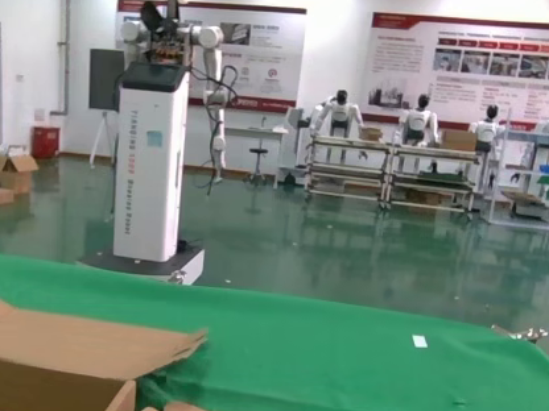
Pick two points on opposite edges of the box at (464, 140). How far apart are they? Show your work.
Real span: about 38.1 cm
Endpoints: (442, 138), (476, 142)
Span in the image = sqrt((476 - 442)^2 + (142 - 138)^2) = 34 px
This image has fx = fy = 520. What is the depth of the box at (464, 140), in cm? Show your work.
Distance from the camera = focal length * real span / span in the image = 520 * 38.1 / 34 = 582.7 cm
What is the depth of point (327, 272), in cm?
369.9
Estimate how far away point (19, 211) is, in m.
4.555
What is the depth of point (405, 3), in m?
6.133
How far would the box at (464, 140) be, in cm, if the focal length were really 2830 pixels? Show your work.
Distance from the camera = focal length * real span / span in the image = 2830 * 38.1 / 34 = 3171.3 cm
